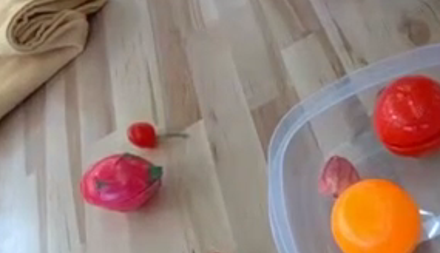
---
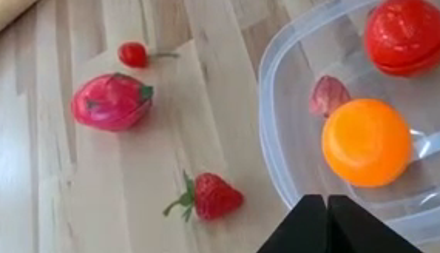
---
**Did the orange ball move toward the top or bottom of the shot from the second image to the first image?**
bottom

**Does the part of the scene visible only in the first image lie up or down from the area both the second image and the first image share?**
up

